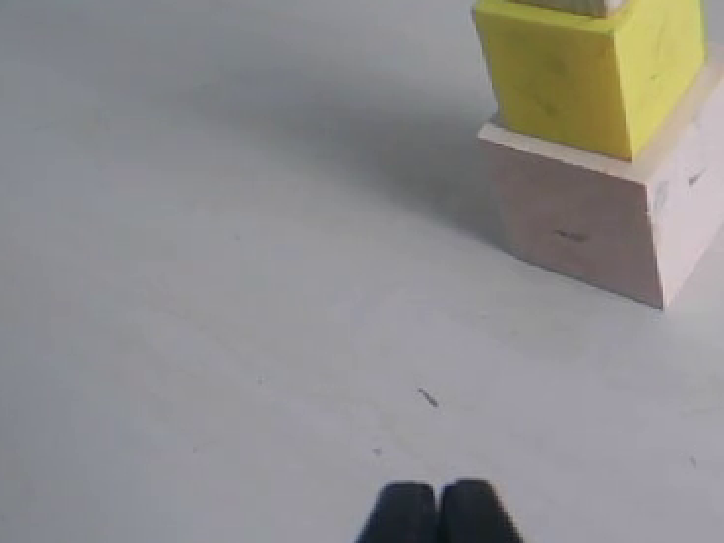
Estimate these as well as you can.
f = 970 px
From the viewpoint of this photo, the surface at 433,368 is 431 mm away.
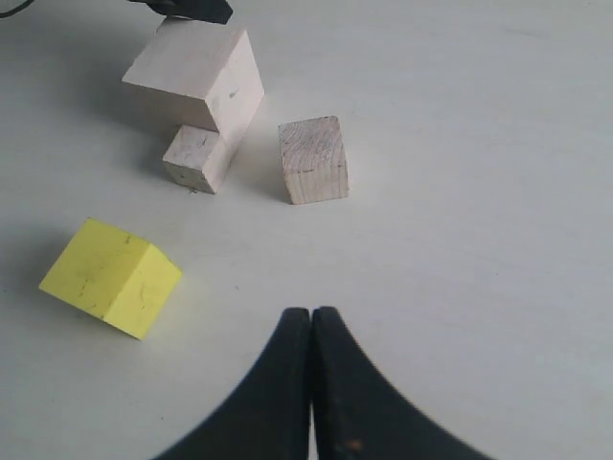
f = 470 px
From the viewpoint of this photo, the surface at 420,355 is 333 mm away.
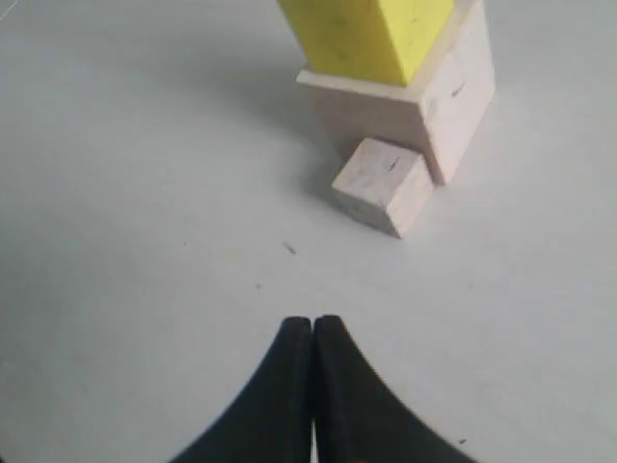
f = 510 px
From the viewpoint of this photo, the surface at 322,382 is 95 mm away.
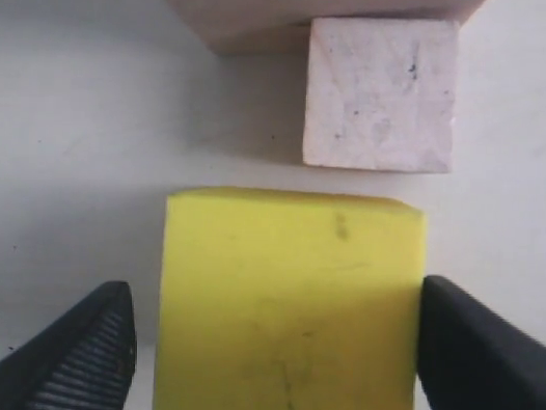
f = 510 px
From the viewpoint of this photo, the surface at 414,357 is 112 mm away.
